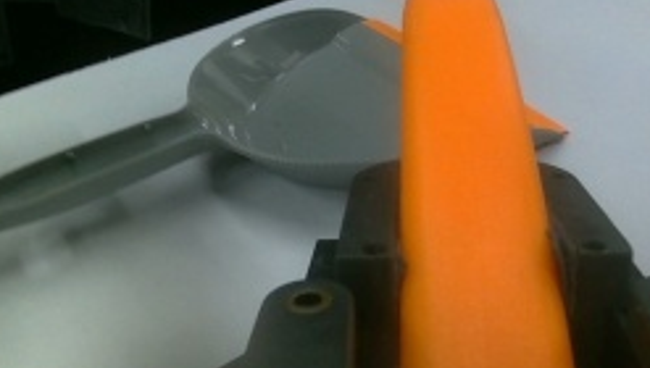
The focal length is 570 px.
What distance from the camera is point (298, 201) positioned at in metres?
0.27

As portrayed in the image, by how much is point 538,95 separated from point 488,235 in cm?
24.3

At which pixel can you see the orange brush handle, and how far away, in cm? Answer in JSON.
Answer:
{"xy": [461, 187], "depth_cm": 8.4}

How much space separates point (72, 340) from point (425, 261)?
0.19 metres

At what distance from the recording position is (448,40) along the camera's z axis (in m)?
0.10

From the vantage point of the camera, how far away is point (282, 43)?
362 millimetres

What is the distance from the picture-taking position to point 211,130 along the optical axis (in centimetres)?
26.5

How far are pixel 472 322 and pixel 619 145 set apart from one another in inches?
8.67

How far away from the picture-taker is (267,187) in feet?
0.92

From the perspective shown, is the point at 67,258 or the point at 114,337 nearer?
the point at 114,337

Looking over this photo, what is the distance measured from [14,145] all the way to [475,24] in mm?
329

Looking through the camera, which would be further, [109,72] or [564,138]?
[109,72]

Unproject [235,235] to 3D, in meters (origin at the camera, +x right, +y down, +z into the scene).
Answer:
(-0.038, 0.022, 0.258)

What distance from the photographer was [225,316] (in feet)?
0.74

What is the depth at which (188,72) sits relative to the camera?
39.1 cm

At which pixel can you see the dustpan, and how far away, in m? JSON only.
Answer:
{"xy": [285, 111], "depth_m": 0.324}

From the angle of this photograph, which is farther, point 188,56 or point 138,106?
point 188,56

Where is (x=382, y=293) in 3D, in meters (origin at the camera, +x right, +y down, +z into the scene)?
(0.008, 0.014, 0.076)

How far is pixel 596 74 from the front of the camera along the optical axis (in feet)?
0.99
